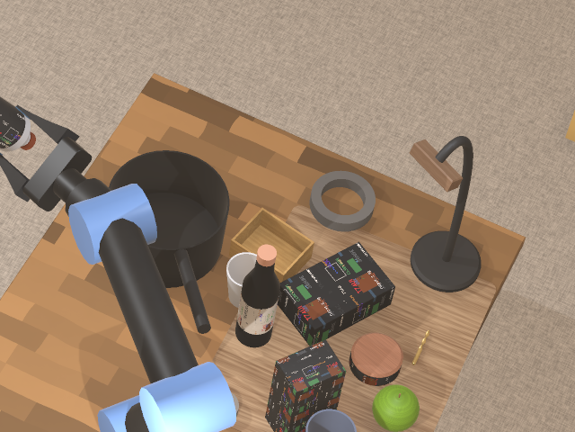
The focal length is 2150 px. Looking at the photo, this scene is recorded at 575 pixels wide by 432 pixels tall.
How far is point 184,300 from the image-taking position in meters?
3.532

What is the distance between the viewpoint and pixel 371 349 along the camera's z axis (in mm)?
3472

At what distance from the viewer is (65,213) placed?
141.99 inches

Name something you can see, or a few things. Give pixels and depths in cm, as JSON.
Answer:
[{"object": "tray", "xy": [277, 236], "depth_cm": 362.0}, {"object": "pot", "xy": [181, 218], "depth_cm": 362.1}]

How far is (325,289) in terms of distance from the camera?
3505 mm

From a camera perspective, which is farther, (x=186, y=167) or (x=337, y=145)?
(x=337, y=145)

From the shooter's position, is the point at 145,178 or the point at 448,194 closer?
the point at 145,178

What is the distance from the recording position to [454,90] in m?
4.839

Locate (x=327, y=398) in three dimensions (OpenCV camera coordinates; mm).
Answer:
(62, 281, 3323)

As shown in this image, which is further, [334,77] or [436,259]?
[334,77]

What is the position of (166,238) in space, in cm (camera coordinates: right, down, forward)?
(-20.2, 3.7, 359.5)

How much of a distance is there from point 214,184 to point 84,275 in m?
0.263

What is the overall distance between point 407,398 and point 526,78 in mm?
1647

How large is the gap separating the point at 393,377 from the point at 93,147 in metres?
1.378

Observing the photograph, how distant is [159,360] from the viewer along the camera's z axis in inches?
115.64

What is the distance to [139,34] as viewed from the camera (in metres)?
4.837

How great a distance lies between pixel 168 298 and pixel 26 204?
1555 mm

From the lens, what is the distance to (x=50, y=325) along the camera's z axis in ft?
11.409
